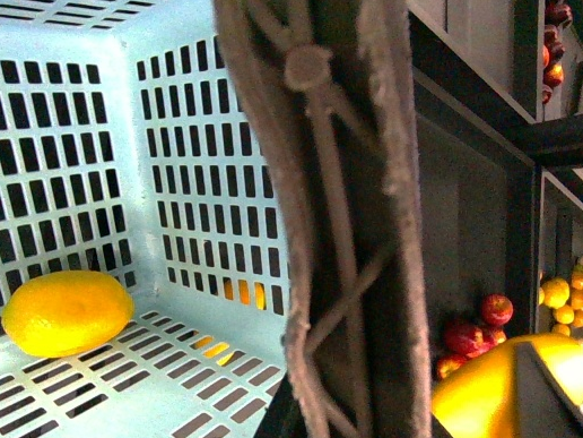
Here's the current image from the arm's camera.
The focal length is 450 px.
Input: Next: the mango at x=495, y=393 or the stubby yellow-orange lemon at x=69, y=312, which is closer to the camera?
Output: the mango
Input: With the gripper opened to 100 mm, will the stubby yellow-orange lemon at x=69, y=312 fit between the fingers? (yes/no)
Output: yes
